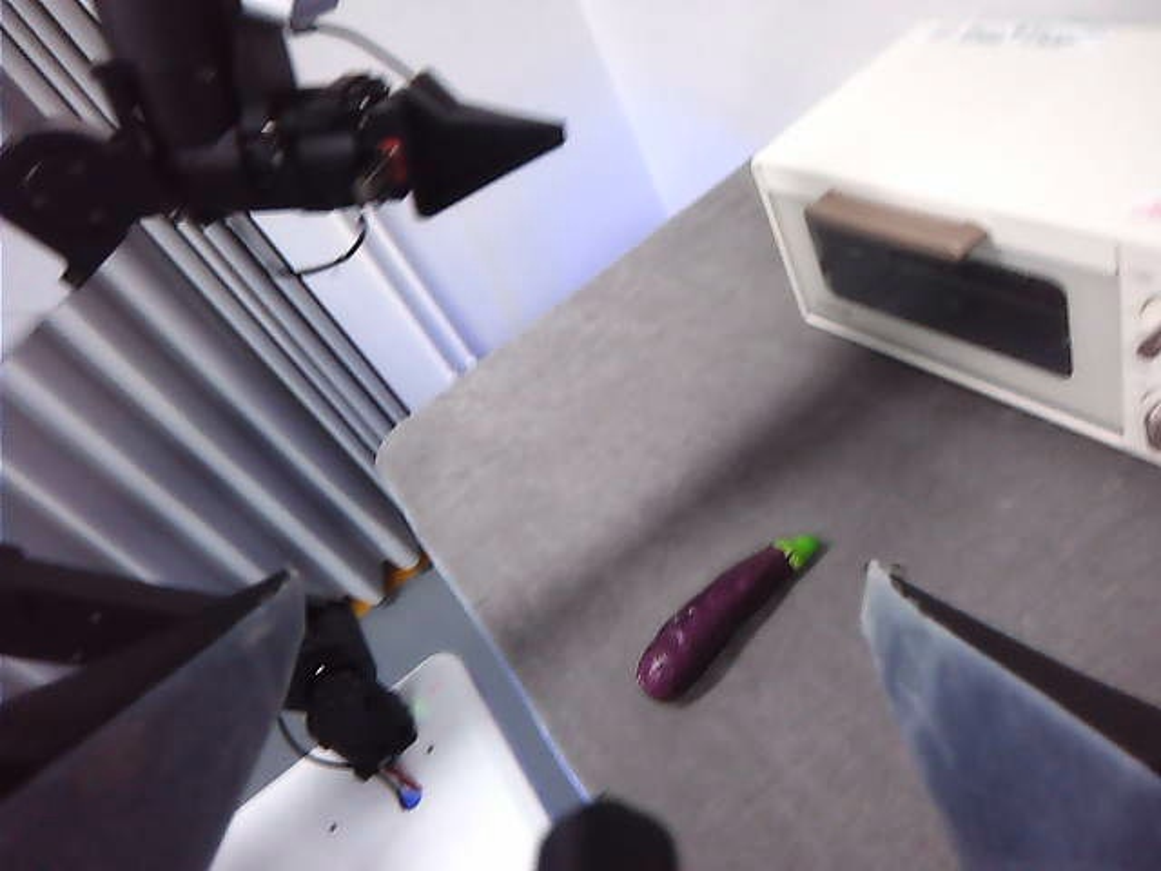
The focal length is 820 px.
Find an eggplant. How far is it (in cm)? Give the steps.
Pixel: (724, 608)
Endpoints: (643, 690), (793, 537)
Apparent span = √((793 − 643)² + (690 − 537)²) = 214 px
Actual span ≈ 15.9 cm
Depth = focal length × actual span / apparent span = 820 × 15.9 / 214 = 60.9 cm
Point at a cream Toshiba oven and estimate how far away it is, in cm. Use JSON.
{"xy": [980, 273], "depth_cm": 54.1}
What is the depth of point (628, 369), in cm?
86.7
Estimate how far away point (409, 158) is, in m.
0.412
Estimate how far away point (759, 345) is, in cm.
80.6
